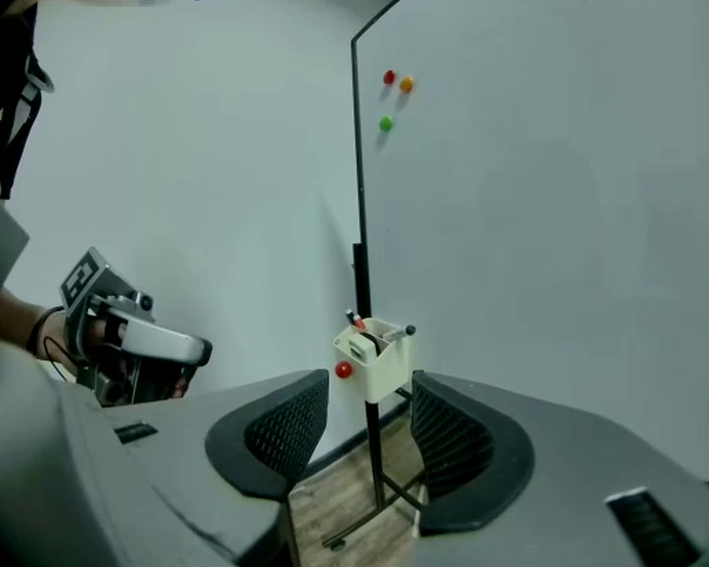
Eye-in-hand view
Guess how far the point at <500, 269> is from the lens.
0.223 meters

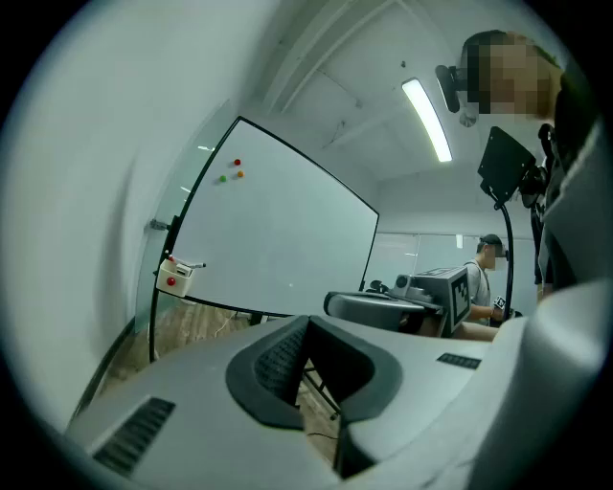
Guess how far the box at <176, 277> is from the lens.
0.405 meters

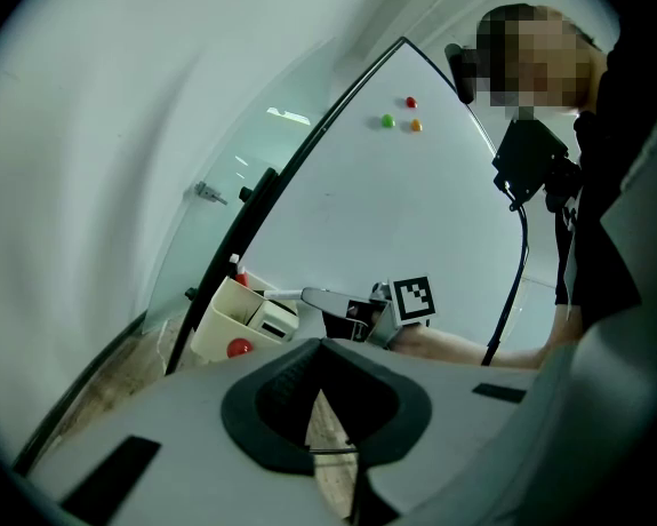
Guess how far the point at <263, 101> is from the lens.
0.727 meters

